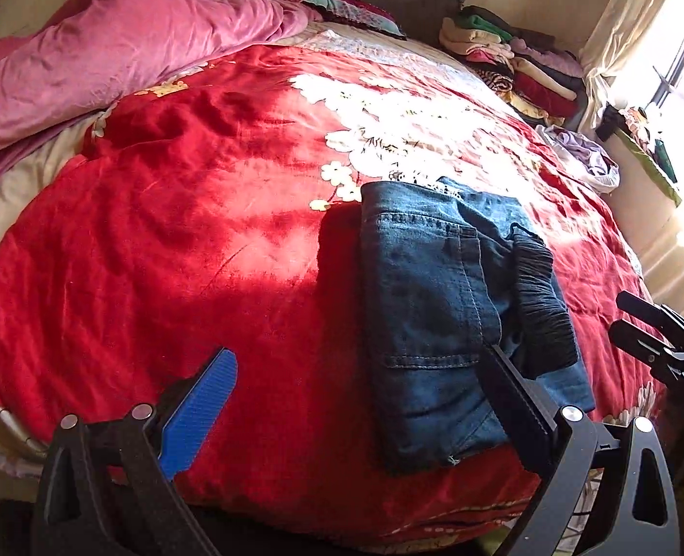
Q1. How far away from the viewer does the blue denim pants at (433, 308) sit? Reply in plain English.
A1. Seen from the camera, the blue denim pants at (433, 308) lies at a depth of 15.7 cm.

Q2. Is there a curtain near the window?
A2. yes, there is

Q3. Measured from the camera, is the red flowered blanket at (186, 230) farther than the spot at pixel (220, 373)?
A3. Yes.

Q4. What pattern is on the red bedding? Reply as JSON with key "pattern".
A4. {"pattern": "floral"}

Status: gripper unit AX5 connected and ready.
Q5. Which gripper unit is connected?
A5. AX5

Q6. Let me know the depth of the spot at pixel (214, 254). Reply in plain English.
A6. Measured from the camera, the spot at pixel (214, 254) is 17.6 cm away.

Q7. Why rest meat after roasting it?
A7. Resting lets the juices settle so the meat stays moist when cut.

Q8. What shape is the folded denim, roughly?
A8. roughly rectangular

